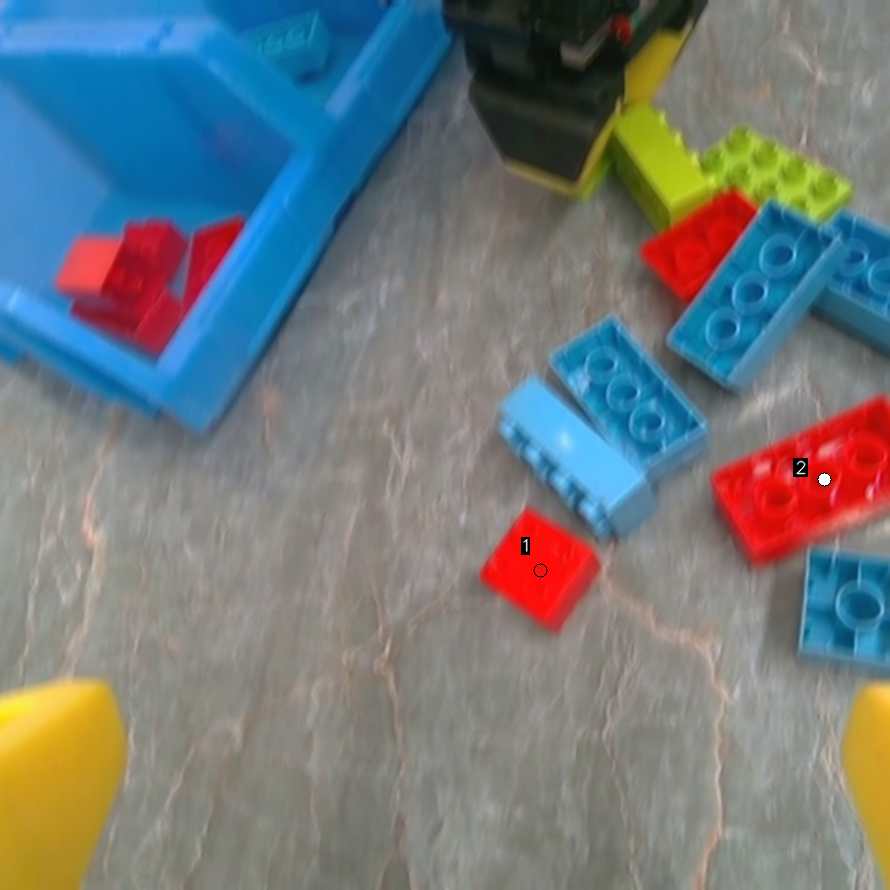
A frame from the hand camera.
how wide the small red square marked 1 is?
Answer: 34 mm
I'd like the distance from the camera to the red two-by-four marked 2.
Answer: 248 mm
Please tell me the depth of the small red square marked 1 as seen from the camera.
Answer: 262 mm
